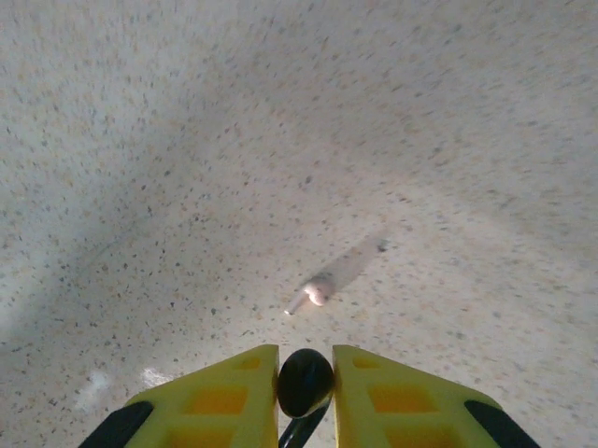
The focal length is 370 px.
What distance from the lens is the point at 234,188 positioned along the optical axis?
0.243 m

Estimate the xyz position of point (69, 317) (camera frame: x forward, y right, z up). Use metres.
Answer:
(0.243, -0.155, -0.060)

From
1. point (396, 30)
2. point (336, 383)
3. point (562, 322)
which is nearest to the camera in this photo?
point (336, 383)

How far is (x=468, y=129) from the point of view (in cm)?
23.6

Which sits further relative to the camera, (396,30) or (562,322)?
(396,30)

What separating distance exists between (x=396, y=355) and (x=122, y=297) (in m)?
0.182

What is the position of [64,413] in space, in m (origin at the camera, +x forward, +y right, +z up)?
(0.238, -0.155, -0.122)

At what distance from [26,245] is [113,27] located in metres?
0.165

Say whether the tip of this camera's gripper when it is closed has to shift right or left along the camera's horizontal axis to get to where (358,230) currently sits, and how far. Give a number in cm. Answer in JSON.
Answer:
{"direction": "right", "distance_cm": 3.6}

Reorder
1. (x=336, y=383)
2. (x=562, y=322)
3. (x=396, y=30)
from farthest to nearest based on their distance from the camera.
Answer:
1. (x=396, y=30)
2. (x=562, y=322)
3. (x=336, y=383)

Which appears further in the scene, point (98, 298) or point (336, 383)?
point (98, 298)

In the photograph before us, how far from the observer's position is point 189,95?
0.250 m

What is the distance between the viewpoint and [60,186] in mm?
250

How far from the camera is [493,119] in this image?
0.236 meters

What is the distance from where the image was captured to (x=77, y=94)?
0.255 meters

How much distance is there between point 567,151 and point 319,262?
174mm

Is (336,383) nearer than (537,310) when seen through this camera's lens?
Yes

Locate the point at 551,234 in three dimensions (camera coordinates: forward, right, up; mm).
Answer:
(228, 158, -4)

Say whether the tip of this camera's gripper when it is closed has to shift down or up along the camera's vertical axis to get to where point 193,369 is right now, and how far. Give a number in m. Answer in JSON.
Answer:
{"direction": "down", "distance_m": 0.057}

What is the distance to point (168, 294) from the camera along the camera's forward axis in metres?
0.240

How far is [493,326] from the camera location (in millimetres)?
226

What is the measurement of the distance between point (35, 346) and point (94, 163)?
130 mm

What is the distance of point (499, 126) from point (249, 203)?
17.0cm

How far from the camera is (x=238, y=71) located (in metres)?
0.249

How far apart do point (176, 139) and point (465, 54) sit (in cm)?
20.2

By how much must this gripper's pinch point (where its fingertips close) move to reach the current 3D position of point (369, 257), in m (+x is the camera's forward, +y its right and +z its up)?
(0.141, 0.043, 0.016)

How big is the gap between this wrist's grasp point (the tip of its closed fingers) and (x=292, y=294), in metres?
0.142
